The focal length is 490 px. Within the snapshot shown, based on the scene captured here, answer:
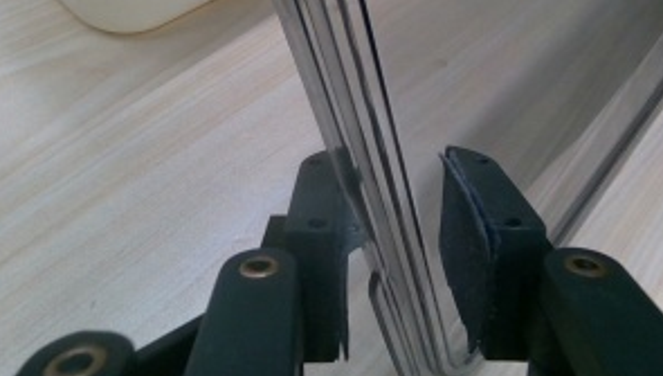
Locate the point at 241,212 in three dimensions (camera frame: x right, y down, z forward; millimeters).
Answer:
(-32, 9, 178)

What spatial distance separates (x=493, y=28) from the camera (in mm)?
247

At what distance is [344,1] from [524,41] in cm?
20.6

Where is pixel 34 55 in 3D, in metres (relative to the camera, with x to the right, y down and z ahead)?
(-0.122, -0.055, 0.200)

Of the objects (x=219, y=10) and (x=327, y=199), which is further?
(x=219, y=10)

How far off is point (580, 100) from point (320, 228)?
204 millimetres

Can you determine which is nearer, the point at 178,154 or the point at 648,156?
the point at 178,154

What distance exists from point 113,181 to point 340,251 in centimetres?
12.6

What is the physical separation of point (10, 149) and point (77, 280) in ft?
0.19

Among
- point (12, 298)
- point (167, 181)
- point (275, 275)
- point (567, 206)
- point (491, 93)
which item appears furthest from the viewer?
point (491, 93)

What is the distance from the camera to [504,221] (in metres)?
0.08

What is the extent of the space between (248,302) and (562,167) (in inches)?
7.36

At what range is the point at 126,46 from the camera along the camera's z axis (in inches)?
8.20

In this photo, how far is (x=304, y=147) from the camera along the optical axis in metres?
0.20

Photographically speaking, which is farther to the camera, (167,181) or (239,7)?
(239,7)

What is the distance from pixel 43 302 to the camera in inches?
6.11

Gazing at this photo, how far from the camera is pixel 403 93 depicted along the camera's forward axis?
219 millimetres

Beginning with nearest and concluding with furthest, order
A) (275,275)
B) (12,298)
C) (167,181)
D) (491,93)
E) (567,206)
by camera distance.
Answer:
(275,275) < (12,298) < (167,181) < (567,206) < (491,93)

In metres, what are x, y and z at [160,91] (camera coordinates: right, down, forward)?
(-0.070, -0.040, 0.200)

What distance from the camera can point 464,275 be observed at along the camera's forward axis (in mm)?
88

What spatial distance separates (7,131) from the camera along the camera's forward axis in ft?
0.60

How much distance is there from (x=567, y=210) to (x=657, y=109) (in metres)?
0.09

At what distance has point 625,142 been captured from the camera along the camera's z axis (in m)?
0.22
